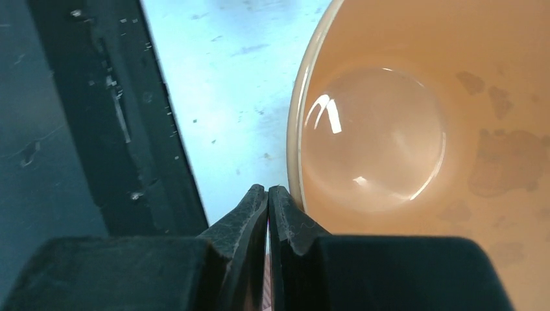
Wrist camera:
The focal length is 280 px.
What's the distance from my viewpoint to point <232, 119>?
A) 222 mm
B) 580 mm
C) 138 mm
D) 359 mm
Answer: D)
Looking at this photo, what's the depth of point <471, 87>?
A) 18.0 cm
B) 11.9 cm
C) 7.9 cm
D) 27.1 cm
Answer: A)
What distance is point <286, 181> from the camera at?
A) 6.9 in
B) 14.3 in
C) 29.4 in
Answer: B)
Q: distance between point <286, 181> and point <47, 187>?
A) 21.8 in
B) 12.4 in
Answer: B)
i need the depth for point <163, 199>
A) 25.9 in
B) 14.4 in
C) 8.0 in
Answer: B)
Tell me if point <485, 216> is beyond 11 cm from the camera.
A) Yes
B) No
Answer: A)
